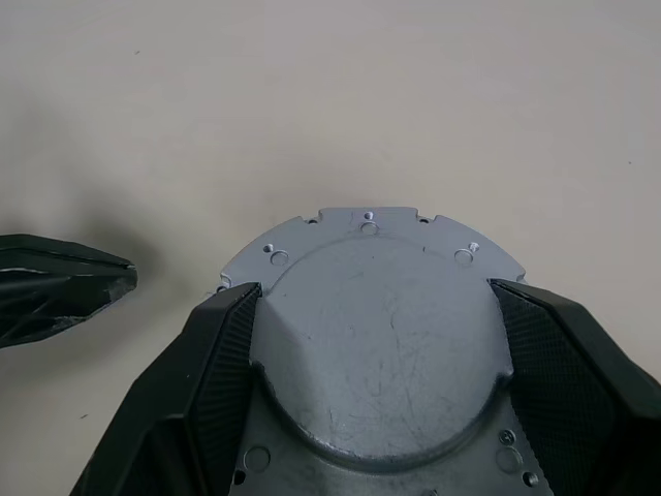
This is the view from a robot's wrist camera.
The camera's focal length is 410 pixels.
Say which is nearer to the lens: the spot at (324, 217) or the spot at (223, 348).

the spot at (223, 348)

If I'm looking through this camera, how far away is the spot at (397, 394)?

8.2 cm

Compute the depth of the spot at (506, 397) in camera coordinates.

8.4 cm

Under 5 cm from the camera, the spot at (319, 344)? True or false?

false

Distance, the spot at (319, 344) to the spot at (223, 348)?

2.5 cm

